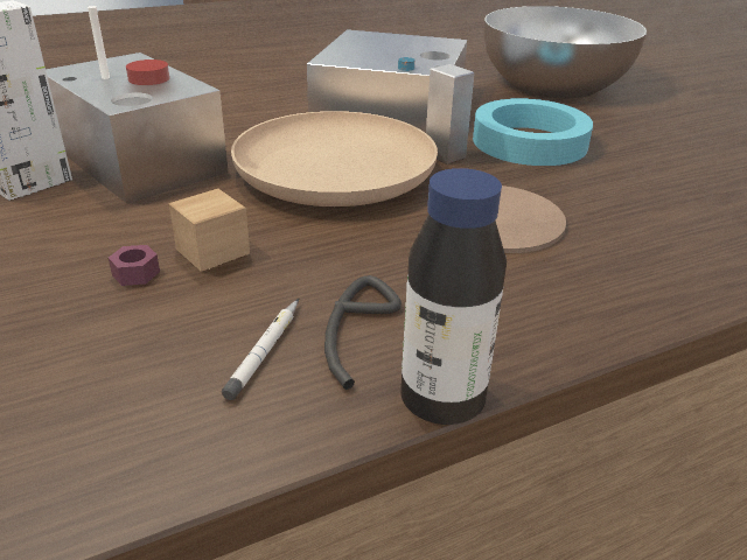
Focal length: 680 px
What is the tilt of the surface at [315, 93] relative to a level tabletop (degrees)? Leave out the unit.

90

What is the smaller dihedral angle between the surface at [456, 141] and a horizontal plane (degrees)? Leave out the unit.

90

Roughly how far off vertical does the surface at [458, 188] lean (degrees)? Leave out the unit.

90

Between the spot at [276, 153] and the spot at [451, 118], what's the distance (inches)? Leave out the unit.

6.1

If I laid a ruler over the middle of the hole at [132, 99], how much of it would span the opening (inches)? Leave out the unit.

1.2

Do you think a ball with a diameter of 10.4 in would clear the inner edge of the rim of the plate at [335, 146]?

nope

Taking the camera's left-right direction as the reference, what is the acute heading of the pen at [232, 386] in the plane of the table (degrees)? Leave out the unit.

72

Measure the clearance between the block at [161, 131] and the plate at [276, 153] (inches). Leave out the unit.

0.2

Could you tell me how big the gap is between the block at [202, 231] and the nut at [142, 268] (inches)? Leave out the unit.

0.8

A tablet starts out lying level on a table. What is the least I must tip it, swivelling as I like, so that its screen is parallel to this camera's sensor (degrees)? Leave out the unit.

56

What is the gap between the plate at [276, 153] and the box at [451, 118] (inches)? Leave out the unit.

0.2

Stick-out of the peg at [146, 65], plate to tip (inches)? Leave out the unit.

0.4

